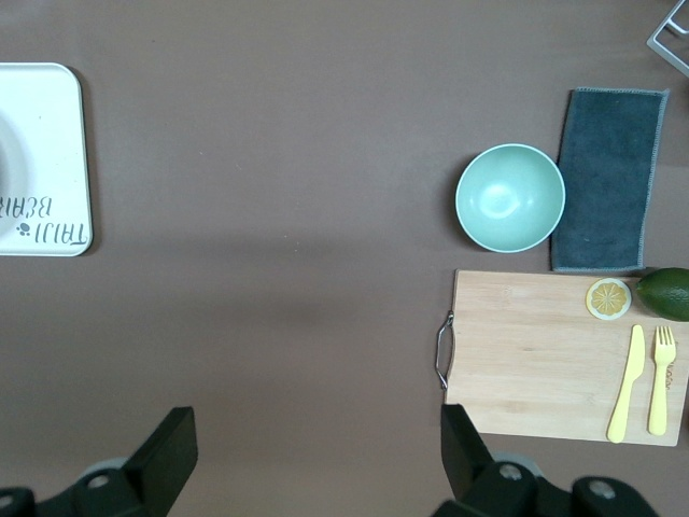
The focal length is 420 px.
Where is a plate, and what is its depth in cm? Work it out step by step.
Pixel: (44, 172)
Opposite edges: (46, 63), (46, 254)
Apparent span = 254 − 63 = 191 px
Physical span ≈ 26.6 cm
Distance = focal length × physical span ÷ apparent span = 420 × 26.6 ÷ 191 = 58.5 cm
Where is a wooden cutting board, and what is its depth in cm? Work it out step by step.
Pixel: (536, 371)
Opposite edges: (563, 437), (575, 276)
Apparent span = √((575 − 563)² + (437 − 276)²) = 161 px
Physical span ≈ 23.4 cm
Distance = focal length × physical span ÷ apparent span = 420 × 23.4 ÷ 161 = 61.0 cm
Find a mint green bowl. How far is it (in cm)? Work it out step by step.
Pixel: (510, 189)
Opposite edges: (455, 198), (564, 198)
Apparent span = 564 − 455 = 109 px
Physical span ≈ 13.2 cm
Distance = focal length × physical span ÷ apparent span = 420 × 13.2 ÷ 109 = 50.9 cm
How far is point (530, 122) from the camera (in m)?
0.55
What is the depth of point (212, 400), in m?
0.63
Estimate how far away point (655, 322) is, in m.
0.56
